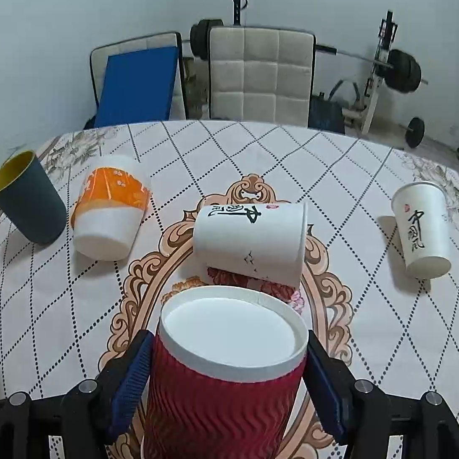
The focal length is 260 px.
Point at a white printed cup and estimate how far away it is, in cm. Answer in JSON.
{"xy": [251, 242], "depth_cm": 19.3}
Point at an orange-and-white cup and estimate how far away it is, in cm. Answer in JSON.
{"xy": [109, 210], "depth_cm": 21.2}
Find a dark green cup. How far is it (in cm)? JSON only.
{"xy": [25, 200], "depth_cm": 21.1}
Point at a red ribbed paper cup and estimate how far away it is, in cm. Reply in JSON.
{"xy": [222, 418], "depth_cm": 8.1}
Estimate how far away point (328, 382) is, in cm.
7.8
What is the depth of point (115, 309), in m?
0.228
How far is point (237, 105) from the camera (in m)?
0.914
